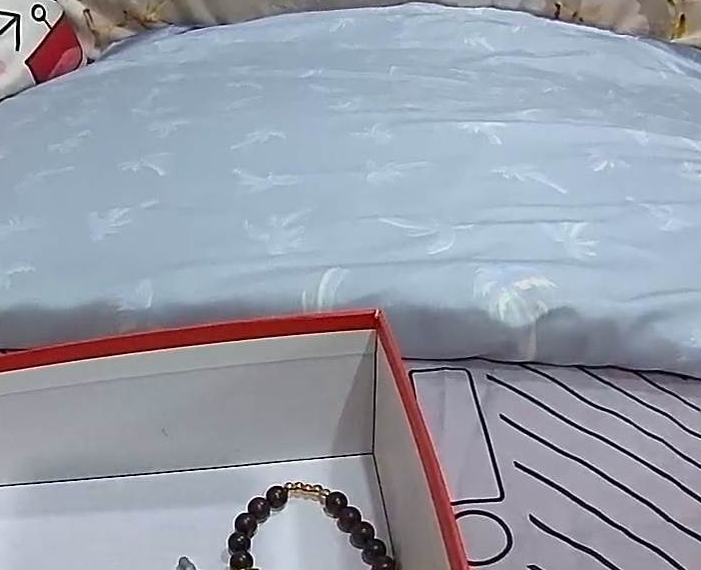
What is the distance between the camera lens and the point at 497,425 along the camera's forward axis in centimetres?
24.9

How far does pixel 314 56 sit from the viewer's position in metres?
0.750

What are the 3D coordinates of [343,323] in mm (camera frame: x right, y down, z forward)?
(-3, 13, 207)

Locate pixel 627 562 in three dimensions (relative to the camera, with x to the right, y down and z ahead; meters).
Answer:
(0.105, 0.088, 0.190)

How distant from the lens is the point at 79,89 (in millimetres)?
719

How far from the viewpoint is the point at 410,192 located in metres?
0.374

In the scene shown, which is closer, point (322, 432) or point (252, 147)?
point (322, 432)

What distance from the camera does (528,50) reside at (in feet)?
2.613

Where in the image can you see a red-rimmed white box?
(399, 458)

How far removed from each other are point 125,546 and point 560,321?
205mm

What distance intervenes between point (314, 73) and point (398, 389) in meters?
0.558

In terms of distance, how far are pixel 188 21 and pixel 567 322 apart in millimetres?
914

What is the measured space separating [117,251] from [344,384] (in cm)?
16.8

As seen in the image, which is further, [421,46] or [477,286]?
[421,46]

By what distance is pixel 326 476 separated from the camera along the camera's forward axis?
8.86 inches

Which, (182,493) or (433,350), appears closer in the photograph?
(182,493)

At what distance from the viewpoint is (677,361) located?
26.9cm

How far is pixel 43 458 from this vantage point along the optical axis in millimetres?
213
